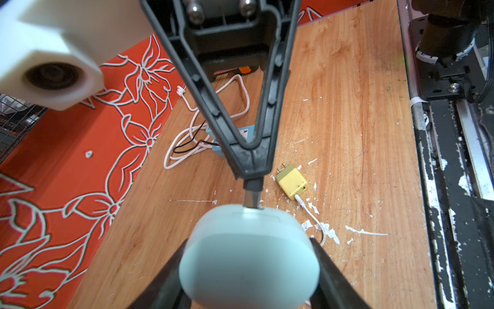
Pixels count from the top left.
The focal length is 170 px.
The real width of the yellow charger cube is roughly 4.0 cm.
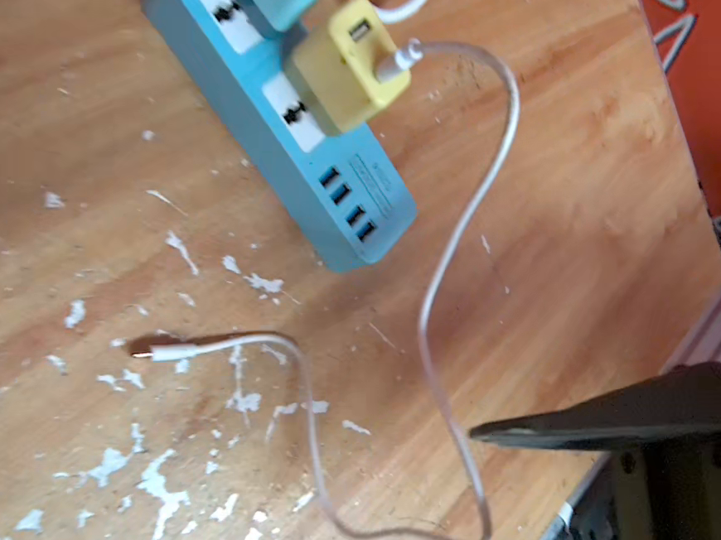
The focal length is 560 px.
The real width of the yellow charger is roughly 4.5 cm.
